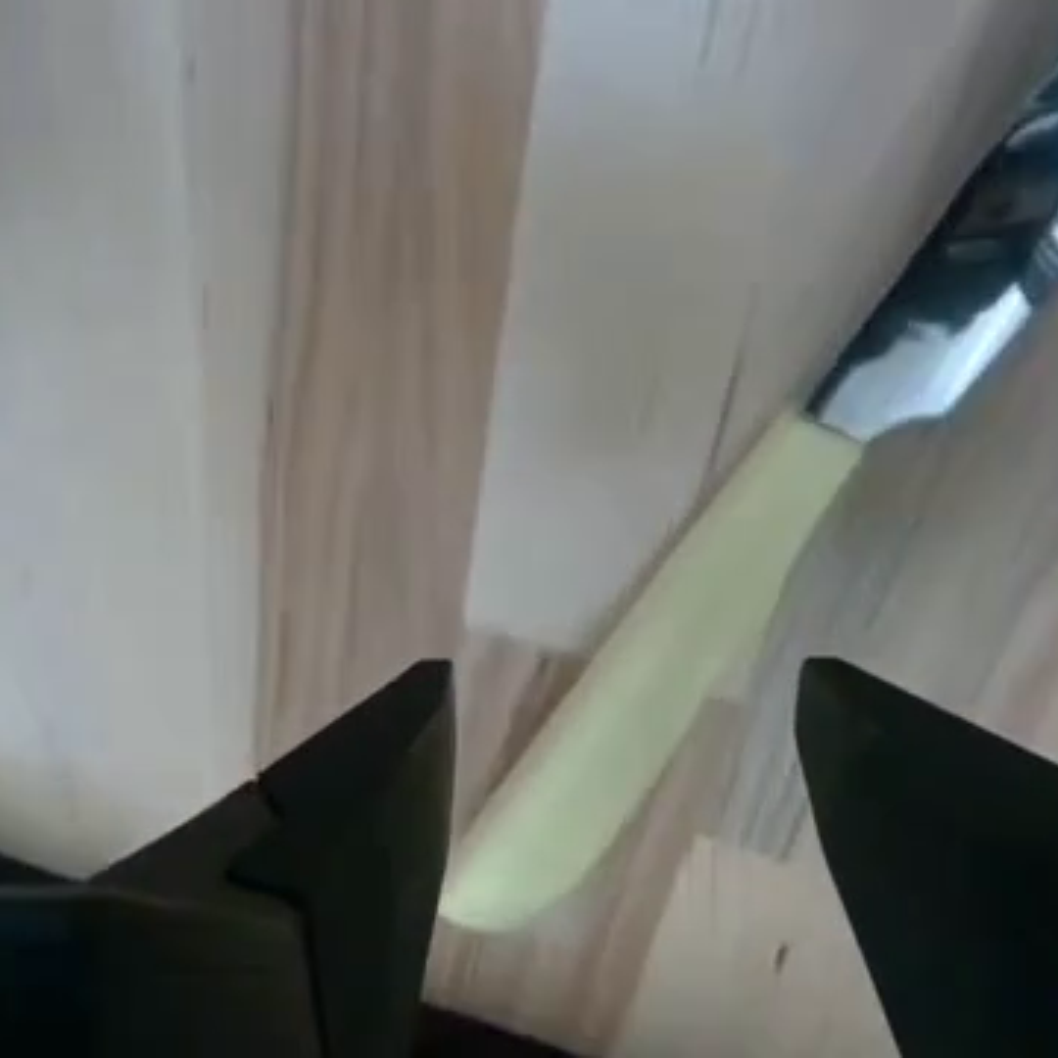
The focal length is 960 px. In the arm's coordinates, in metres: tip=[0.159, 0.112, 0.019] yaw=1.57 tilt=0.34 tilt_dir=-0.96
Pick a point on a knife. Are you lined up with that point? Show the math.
Knife: at (771, 559)
Spot straight below the gripper: (671, 572)
Gap right in the image ≈ 0.014 m
Gap up in the image ≈ 0.004 m
Image right, in the arm's axes = (cos(yaw), sin(yaw)) = (cos(1.57), sin(1.57)) = (0.001, 1.000)
Image up, in the arm's axes = (-sin(yaw), cos(yaw)) = (-1.000, 0.001)
Move = gap right × image right + gap up × image up = 0.014 × (0.001, 1.000) + 0.004 × (-1.000, 0.001) = (-0.004, 0.014) m
New position = tip + move = (0.159, 0.112) + (-0.004, 0.014) = (0.155, 0.126) m
Length of the move = √((-0.004)² + 0.014²) = 0.015 m
Lined up (within 0.02 m)? 0.015 < 0.02, so yes
